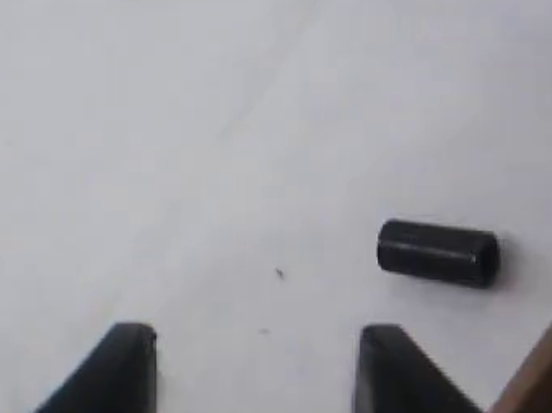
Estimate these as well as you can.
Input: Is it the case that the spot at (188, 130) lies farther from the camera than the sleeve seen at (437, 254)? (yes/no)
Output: Yes
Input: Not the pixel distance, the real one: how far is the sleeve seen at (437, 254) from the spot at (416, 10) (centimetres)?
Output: The distance is about 9 cm.
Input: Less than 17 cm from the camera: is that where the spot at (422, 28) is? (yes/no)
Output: No
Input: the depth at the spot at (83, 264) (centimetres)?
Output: Its depth is about 35 cm.
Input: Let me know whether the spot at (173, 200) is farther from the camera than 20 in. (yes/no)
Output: No
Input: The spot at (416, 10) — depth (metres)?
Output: I'd estimate 0.28 m.
